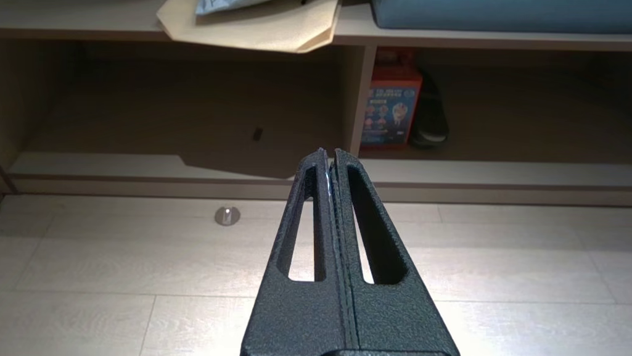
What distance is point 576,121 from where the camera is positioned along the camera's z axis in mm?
1092

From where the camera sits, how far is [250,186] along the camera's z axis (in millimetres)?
913

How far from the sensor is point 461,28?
0.679 m

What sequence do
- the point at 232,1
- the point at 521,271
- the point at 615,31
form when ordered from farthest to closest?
the point at 521,271 > the point at 615,31 > the point at 232,1

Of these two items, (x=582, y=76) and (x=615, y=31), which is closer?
(x=615, y=31)

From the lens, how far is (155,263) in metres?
0.826

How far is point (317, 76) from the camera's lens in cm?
118.3

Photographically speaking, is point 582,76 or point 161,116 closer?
point 161,116

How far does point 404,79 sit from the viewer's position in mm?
865

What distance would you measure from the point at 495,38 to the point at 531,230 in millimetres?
475

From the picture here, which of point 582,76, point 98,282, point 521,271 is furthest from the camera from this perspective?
point 582,76

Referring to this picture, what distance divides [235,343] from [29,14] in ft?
2.241

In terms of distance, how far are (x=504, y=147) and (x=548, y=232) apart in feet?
0.727

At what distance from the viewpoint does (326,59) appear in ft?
4.000

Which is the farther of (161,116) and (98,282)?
(161,116)

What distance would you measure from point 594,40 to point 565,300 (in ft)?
1.607

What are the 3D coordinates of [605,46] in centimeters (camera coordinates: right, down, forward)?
(48.0, -21.8, 69.4)

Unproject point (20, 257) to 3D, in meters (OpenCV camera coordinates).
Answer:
(-0.630, 0.170, 0.820)

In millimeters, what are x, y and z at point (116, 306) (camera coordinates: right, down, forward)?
(-385, 249, 757)

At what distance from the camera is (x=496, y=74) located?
1.228 metres

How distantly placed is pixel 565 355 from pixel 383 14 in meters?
0.682

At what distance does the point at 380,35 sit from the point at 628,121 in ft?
2.767

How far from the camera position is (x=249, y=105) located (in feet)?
3.529
